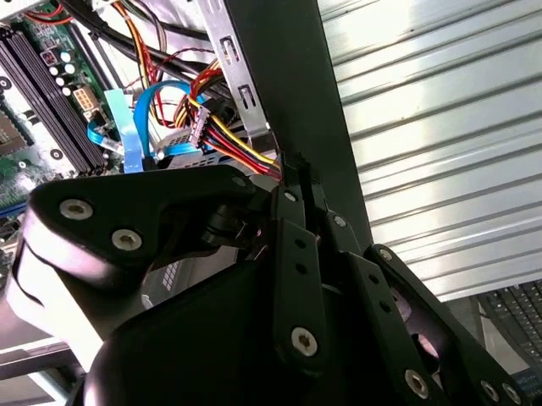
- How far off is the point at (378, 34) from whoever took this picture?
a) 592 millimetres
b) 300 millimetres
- b
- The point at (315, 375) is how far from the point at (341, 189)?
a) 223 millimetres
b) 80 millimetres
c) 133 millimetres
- c
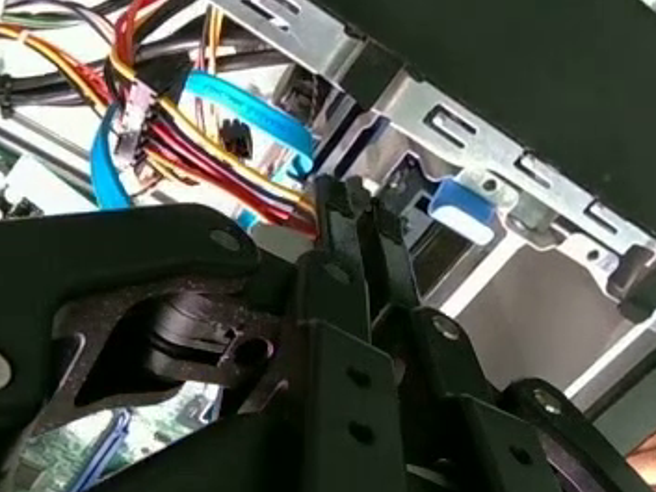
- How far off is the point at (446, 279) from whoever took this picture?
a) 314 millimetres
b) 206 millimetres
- b
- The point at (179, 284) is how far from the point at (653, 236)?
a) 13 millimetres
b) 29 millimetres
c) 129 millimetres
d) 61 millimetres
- c
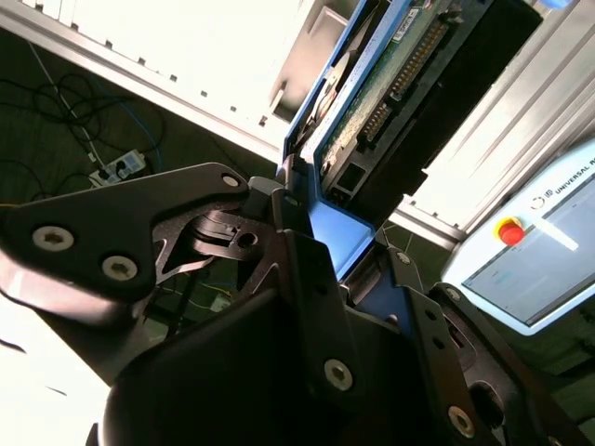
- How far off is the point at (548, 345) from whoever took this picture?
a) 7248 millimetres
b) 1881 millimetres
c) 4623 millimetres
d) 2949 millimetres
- b
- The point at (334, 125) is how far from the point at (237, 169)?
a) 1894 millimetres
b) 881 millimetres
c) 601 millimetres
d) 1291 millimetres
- d
